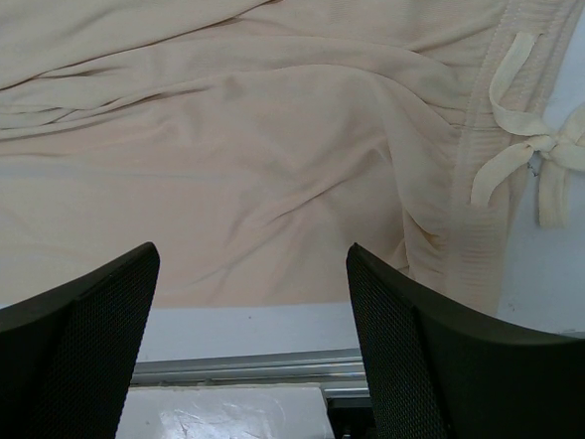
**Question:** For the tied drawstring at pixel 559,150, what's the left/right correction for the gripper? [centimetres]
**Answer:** Should be 18.8 centimetres right.

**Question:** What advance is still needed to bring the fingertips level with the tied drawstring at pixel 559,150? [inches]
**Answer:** 3.9 inches from the fingertips.

